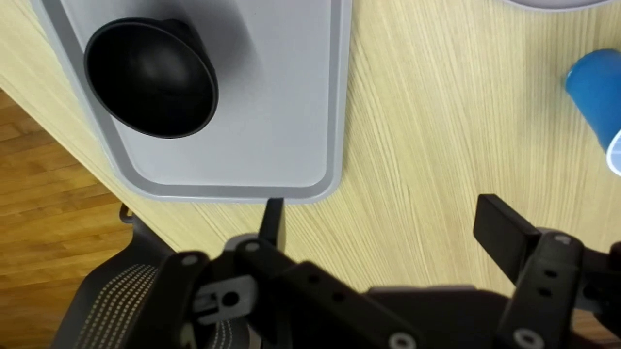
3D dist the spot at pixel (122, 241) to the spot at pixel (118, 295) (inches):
40.6
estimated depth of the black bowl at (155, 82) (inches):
15.1
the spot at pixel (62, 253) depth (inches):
72.8
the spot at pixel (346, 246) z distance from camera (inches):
23.4
